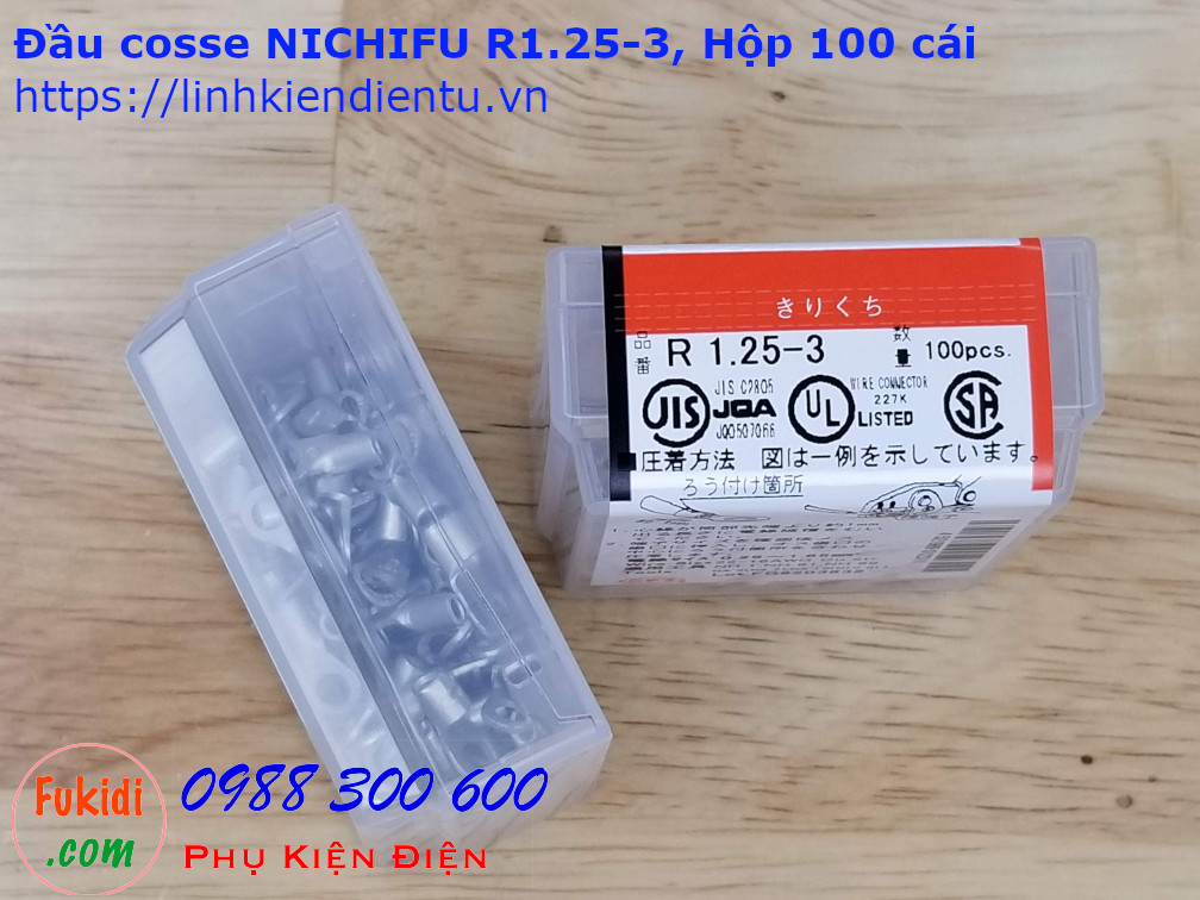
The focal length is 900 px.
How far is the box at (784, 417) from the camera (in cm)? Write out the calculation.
Edges: (537, 417), (1102, 402)
Actual span ≈ 6.7 cm
Apparent span = sqrt((1102 - 537)^2 + (417 - 402)^2) = 565 px
Distance = focal length * actual span / apparent span = 900 * 6.7 / 565 = 10.7 cm
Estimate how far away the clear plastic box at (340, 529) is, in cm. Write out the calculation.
Edges: (219, 262), (506, 831)
Actual span ≈ 6.6 cm
Apparent span = sqrt((506 - 219)^2 + (831 - 262)^2) = 637 px
Distance = focal length * actual span / apparent span = 900 * 6.6 / 637 = 9.3 cm
